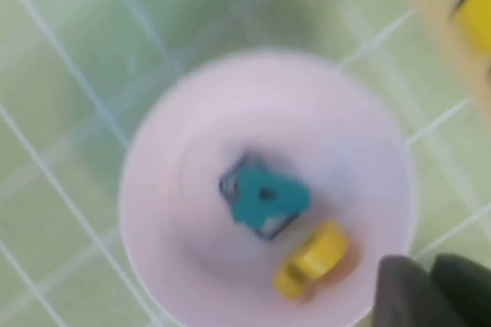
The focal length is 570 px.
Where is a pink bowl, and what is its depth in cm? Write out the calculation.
Pixel: (282, 105)
Edges: (183, 325), (348, 78)
Span in pixels = √((348 - 183)² + (325 - 78)²) = 297 px
Actual span ≈ 13.0 cm
Distance = focal length × actual span / span in pixels = 570 × 13.0 / 297 = 24.9 cm
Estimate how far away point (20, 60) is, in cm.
29.2
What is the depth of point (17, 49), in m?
0.291
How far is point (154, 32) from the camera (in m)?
0.285
